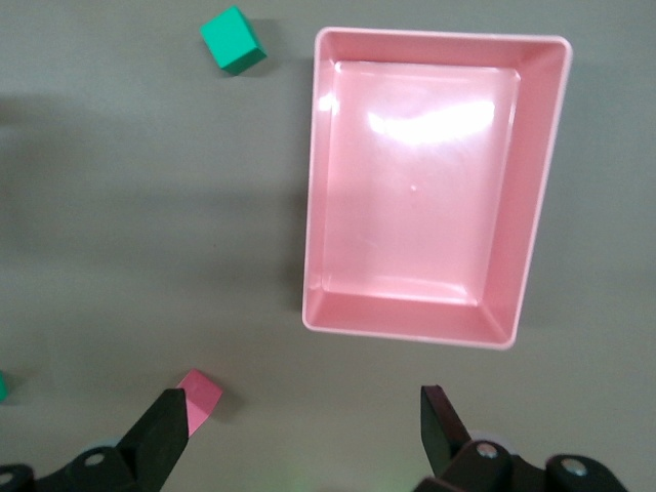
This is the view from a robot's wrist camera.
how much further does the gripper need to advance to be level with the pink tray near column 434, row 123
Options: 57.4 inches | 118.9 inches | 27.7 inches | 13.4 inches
13.4 inches

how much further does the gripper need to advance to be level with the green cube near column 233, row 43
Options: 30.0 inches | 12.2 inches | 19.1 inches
12.2 inches

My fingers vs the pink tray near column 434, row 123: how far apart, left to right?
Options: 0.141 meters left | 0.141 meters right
0.141 meters right

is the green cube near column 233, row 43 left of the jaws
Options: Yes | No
Yes

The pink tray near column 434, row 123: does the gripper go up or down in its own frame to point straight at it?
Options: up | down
up

